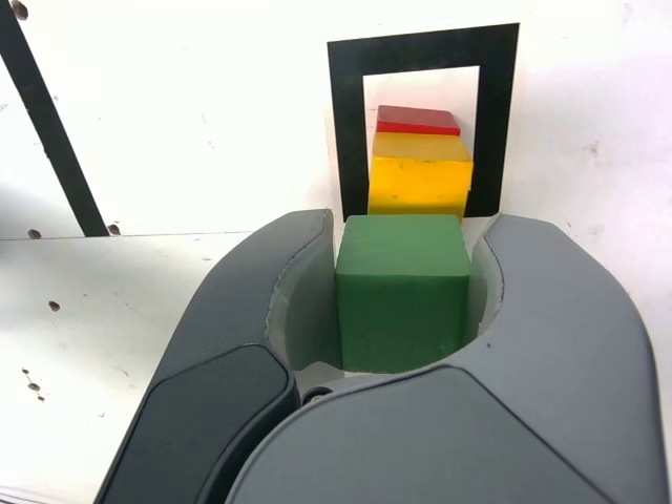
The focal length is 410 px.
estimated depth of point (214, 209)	0.273 m
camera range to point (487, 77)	0.217 m
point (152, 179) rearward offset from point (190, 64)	0.038 m
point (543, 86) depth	0.216 m
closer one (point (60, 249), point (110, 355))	Point (60, 249)
